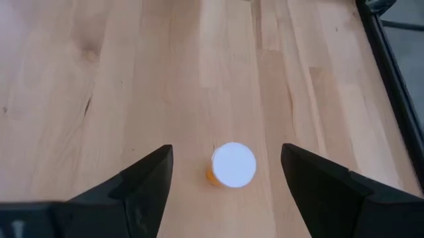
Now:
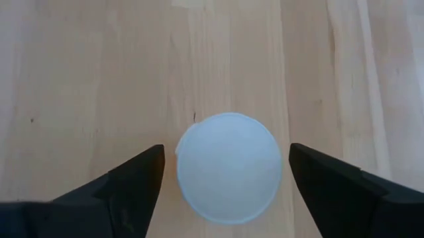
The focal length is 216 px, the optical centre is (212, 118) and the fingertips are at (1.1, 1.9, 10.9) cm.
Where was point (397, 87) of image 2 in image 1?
[334, 128]
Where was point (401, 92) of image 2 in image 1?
[336, 131]
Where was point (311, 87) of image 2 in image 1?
[279, 128]
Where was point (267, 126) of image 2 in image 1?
[252, 151]
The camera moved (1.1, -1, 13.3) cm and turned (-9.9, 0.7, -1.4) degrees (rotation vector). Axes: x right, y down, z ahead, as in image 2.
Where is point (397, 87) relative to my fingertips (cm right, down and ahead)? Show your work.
Match in image 1: (334, 128)
Lens distortion: small
Without the rotation = (334, 128) rotated by (9.9, -0.7, 1.4) degrees = (331, 94)
Shift in x = 331 - 397 = -66 px
Pixels from centre = 331 - 212 = 119 px
Depth = (focal length * move right - pixels from centre * move ahead) / shift = (216 * 1.1 - 119 * 13.3) / (-66) = (237.6 - 1582.7) / (-66) = -1345.1 / (-66) = 20.4 cm
Right of the camera ~ 17.8 cm
Down from the camera ~ -2.9 cm
From the fingertips = (right, down, depth) - fingertips = (17.8, -2.9, 20.4) - (1.1, 1.9, 10.9) = (16.7, -4.8, 9.5) cm
If I closed now, would that point be between the fingertips? no
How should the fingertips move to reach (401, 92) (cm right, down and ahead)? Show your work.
Match in image 1: (336, 131)
Lens distortion: small
Without the rotation = (336, 131) rotated by (9.9, -0.7, 1.4) degrees = (333, 97)
Shift in x = 333 - 401 = -68 px
Pixels from centre = 333 - 212 = 121 px
Depth = (focal length * move right - pixels from centre * move ahead) / shift = (216 * 1.1 - 121 * 13.3) / (-68) = (237.6 - 1609.3) / (-68) = -1371.7 / (-68) = 20.2 cm
Right of the camera ~ 17.9 cm
Down from the camera ~ -2.4 cm
From the fingertips = (right, down, depth) - fingertips = (17.9, -2.4, 20.2) - (1.1, 1.9, 10.9) = (16.8, -4.3, 9.3) cm
If I closed now, would that point be between the fingertips? no
